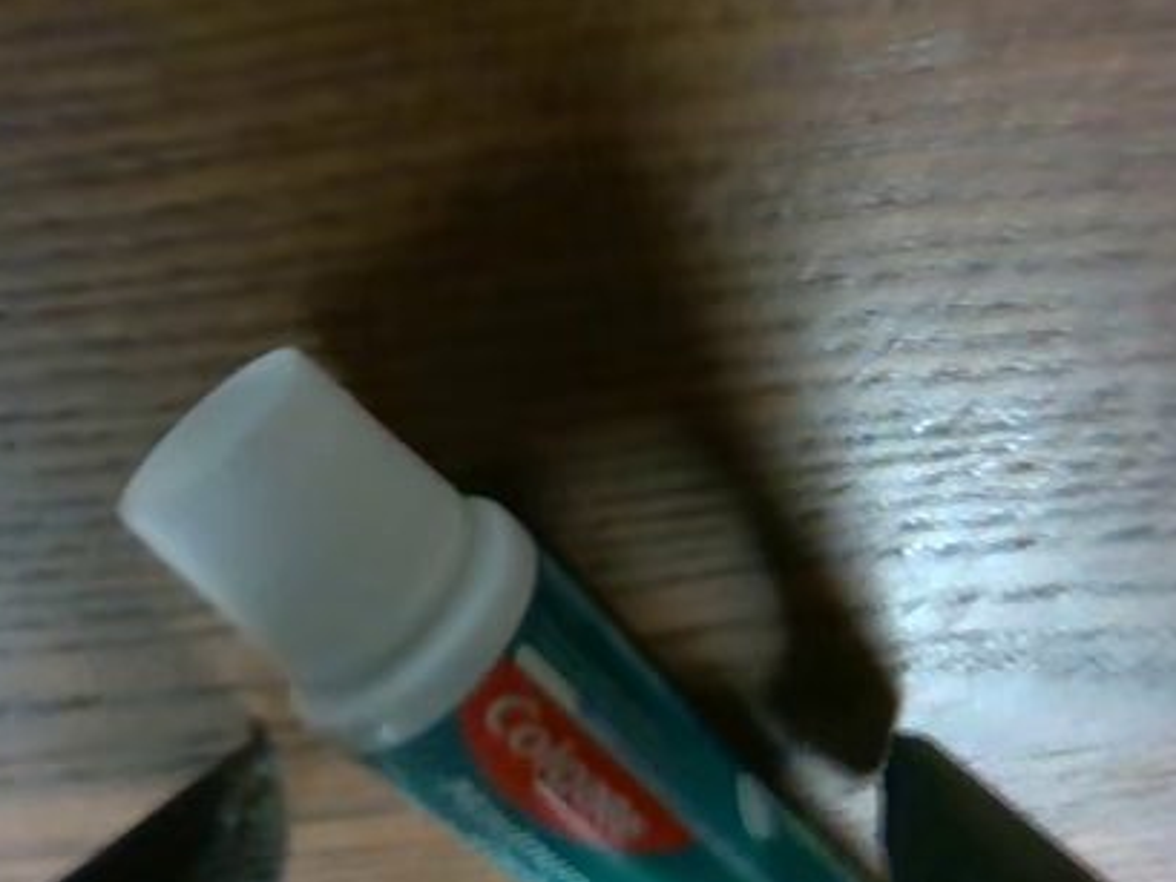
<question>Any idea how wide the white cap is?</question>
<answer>~21 mm.</answer>
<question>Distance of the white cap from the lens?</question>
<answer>~60 mm.</answer>
